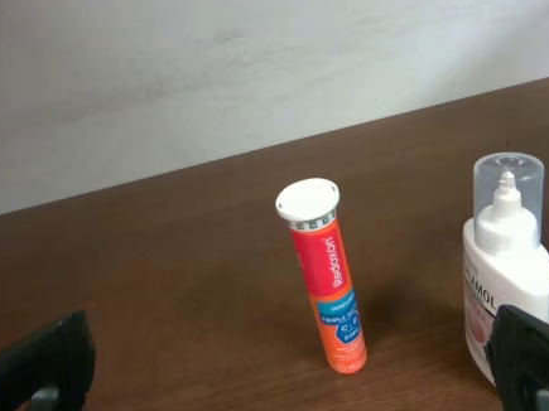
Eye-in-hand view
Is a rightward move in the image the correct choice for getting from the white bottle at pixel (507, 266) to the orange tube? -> No
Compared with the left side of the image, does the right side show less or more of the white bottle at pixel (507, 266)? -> More
